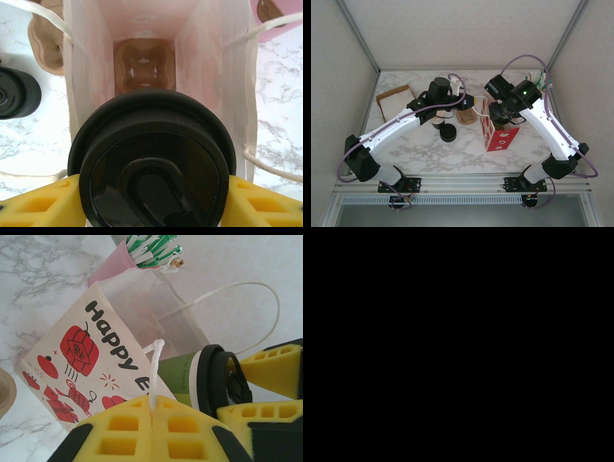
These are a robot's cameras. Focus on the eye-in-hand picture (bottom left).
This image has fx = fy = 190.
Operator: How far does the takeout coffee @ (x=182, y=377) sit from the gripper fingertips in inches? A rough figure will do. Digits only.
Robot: 3
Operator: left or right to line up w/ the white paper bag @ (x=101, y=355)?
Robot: left
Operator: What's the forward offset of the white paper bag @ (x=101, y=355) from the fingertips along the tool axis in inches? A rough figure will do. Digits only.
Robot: 3
